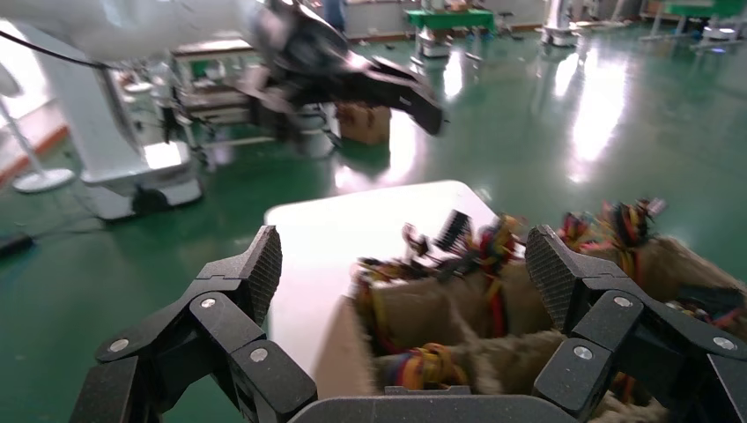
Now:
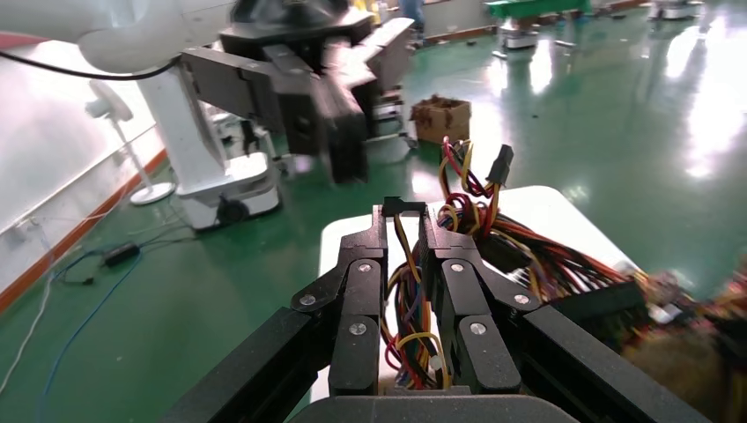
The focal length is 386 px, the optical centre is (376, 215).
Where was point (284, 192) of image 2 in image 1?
[205, 183]
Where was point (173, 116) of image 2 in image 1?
[82, 97]
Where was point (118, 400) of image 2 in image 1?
[18, 402]
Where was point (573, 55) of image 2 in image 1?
[480, 68]
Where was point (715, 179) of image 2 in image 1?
[587, 183]
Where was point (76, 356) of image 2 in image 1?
out of view
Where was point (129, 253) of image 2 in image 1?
[20, 246]
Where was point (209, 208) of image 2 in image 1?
[121, 197]
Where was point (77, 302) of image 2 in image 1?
out of view
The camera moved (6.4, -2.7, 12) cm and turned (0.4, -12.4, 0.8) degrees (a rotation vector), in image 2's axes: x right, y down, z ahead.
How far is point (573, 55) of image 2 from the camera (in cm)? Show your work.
In image 1: (480, 68)
Lens distortion: small
With the camera's turn undone = (480, 68) rotated by (-0.4, 12.4, -0.8) degrees = (574, 56)
Disparity in x = 574 − 573 = 1 px, too small to triangulate
Depth by eye ≈ 484.0 cm
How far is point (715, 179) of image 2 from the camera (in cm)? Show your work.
In image 1: (587, 183)
Lens distortion: small
With the camera's turn undone = (587, 183) rotated by (-0.4, 12.4, -0.8) degrees = (712, 177)
Disparity in x = 712 − 715 = -3 px, too small to triangulate
Depth by eye ≈ 216.1 cm
